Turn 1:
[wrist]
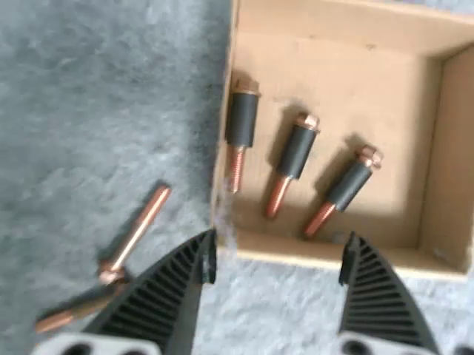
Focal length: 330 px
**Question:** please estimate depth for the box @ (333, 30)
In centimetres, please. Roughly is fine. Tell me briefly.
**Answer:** Around 21 centimeters.

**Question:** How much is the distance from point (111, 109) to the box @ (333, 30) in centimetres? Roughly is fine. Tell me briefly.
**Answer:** Estimated: 15 centimeters.

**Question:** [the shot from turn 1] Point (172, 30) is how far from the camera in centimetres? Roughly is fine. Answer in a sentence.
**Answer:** It's 22 centimeters away.

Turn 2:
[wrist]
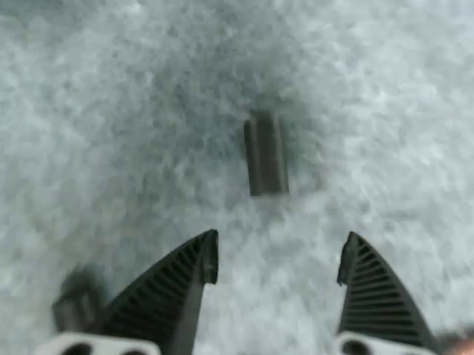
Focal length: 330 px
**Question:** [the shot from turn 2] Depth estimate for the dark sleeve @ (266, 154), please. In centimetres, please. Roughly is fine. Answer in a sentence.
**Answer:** Its depth is about 15 centimeters.

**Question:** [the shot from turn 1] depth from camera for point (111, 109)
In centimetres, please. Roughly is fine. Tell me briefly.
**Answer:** About 22 centimeters from the camera.

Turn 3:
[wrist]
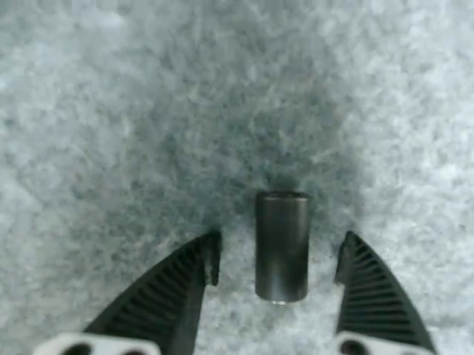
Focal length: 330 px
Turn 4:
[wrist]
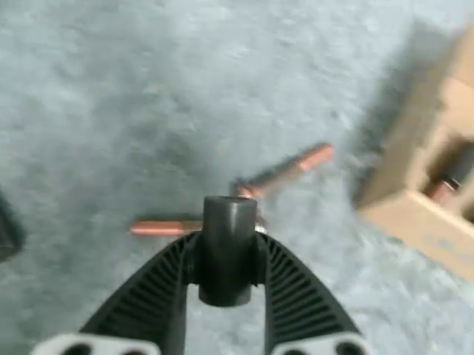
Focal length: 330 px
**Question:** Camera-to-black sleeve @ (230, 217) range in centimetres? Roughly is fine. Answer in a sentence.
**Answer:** It's about 11 centimeters away.

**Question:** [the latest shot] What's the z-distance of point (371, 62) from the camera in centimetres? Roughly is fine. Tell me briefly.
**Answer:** Estimated at 25 centimeters.

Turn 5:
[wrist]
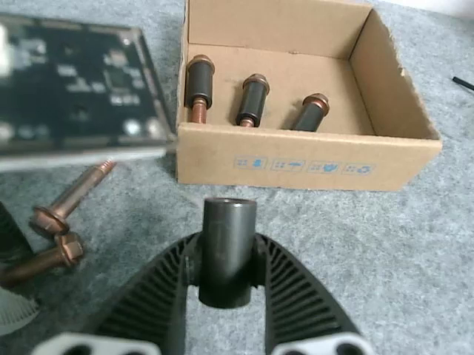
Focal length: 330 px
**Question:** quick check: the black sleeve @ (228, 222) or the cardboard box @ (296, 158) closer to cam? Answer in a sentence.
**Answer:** That would be the black sleeve.

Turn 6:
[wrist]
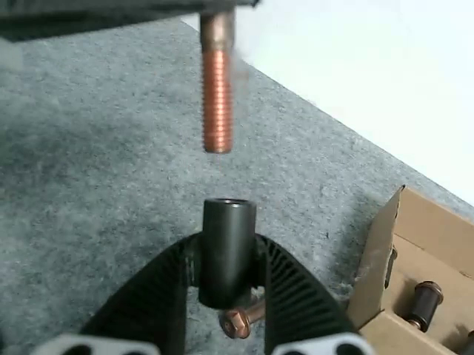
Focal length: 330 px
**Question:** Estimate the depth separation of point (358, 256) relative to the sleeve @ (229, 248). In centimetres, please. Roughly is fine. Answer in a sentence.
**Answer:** Point (358, 256) is 18 centimeters farther back.

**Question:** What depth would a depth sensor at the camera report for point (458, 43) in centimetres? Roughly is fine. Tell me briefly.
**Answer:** Depth: 36 centimeters.

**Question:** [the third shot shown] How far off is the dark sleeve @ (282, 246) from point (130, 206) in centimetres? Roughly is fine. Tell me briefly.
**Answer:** Roughly 6 centimeters.

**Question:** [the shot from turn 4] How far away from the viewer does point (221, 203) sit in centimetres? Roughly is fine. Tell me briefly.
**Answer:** Somewhere near 11 centimeters.

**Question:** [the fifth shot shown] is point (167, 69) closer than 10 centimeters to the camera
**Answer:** No.

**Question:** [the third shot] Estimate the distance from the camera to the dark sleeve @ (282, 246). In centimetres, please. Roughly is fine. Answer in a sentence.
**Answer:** It's roughly 12 centimeters from the lens.

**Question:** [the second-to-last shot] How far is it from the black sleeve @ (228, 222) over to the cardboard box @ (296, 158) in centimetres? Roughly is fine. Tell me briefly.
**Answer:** 9 centimeters

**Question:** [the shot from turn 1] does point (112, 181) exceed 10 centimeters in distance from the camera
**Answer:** Yes.

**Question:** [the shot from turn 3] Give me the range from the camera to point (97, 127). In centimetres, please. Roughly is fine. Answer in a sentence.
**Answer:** I'd estimate 12 centimeters.

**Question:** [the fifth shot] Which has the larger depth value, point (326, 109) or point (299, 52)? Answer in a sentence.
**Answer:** I'd go with point (299, 52).

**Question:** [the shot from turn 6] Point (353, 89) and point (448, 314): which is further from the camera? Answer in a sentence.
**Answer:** Point (353, 89) is further.

